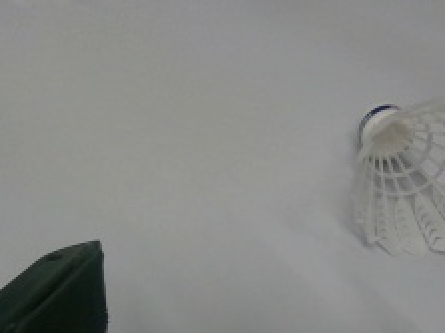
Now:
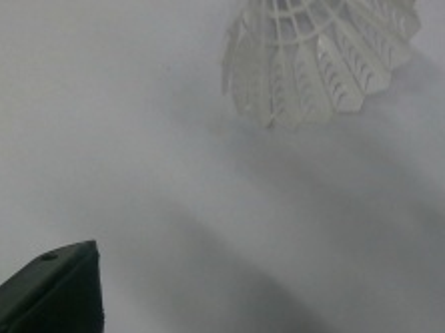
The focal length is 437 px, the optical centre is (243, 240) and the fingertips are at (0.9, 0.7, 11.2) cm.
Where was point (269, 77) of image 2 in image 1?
[374, 211]
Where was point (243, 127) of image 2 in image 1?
[348, 241]
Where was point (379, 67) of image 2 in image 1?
out of view
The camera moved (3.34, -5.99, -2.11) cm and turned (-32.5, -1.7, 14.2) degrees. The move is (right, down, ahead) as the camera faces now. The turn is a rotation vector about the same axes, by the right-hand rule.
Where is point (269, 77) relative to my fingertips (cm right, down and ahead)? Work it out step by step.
In image 1: (374, 211)
Lens distortion: small
Corrected for the turn = (374, 211) rotated by (32.5, 1.7, -14.2) degrees = (374, -128)
Shift in y = -128 − 77 = -205 px
Pixels from centre = -128 − 240 = -368 px
Depth = (focal length × move down − pixels from centre × move ahead) ÷ shift = (437 × (-5.99) − (-368) × (-2.11)) ÷ (-205) = (-2617.63 − 776.48) ÷ (-205) = -3394.11 ÷ (-205) = 16.6 cm
Right of the camera = (x − centre x) × depth ÷ focal length = (269 − 243) × 16.6 ÷ 437 = 1.0 cm
Down from the camera = (y − centre y) × depth ÷ focal length = (77 − 240) × 16.6 ÷ 437 = -6.2 cm
From the fingertips = (right, down, depth) − fingertips = (1.0, -6.2, 16.6) − (0.9, 0.7, 11.2) = (0.1, -6.9, 5.4) cm
Is that point where the fingertips would close? no
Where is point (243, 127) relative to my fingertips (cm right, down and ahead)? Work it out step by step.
In image 1: (348, 241)
Lens distortion: small
Corrected for the turn = (348, 241) rotated by (32.5, 1.7, -14.2) degrees = (346, -72)
Shift in y = -72 − 127 = -199 px
Pixels from centre = -72 − 240 = -312 px
Depth = (focal length × move down − pixels from centre × move ahead) ÷ shift = (437 × (-5.99) − (-312) × (-2.11)) ÷ (-199) = (-2617.63 − 658.32) ÷ (-199) = -3275.95 ÷ (-199) = 16.5 cm
Right of the camera = (x − centre x) × depth ÷ focal length = (243 − 243) × 16.5 ÷ 437 = 0.0 cm
Down from the camera = (y − centre y) × depth ÷ focal length = (127 − 240) × 16.5 ÷ 437 = -4.3 cm
From the fingertips = (right, down, depth) − fingertips = (0.0, -4.3, 16.5) − (0.9, 0.7, 11.2) = (-0.9, -5.0, 5.3) cm
Is that point where the fingertips would close? no
